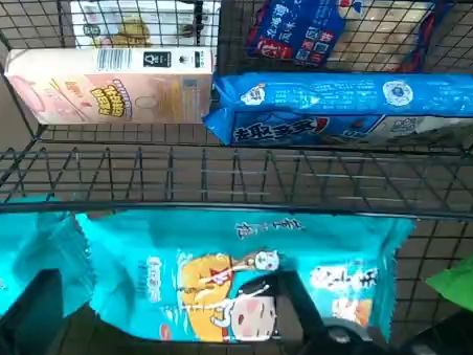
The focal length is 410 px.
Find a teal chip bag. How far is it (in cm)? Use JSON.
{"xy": [182, 274], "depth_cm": 15.1}
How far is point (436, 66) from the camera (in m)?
0.485
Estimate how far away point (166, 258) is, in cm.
15.1
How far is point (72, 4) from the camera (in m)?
0.429
